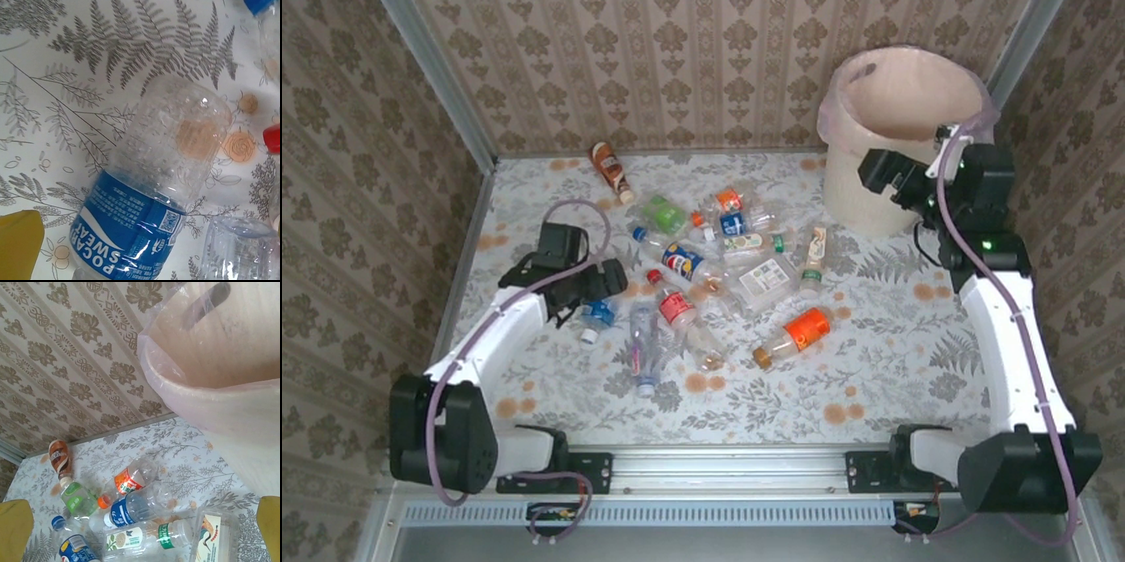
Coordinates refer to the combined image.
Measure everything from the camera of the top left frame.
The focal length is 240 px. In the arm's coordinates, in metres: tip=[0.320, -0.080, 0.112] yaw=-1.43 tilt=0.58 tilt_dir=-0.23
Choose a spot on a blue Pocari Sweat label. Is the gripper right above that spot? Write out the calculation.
Blue Pocari Sweat label: pixel (128, 222)
Going straight down, the gripper lands at: (144, 202)
Gap right in the picture ≈ -0.008 m
Gap up in the picture ≈ -0.010 m
Picture right, in the arm's axes = (cos(yaw), sin(yaw)) = (cos(-1.43), sin(-1.43)) = (0.140, -0.990)
Picture up, in the arm's axes = (-sin(yaw), cos(yaw)) = (0.990, 0.140)
Move = gap right × picture right + gap up × picture up = -0.008 × (0.140, -0.990) + (-0.010) × (0.990, 0.140) = (-0.011, 0.007) m
Goal = tip + move = (0.320, -0.080) + (-0.011, 0.007) = (0.309, -0.073) m
Length of the move = √((-0.011)² + 0.007²) = 0.013 m
Lined up (within 0.02 m)? 0.013 < 0.02, so yes
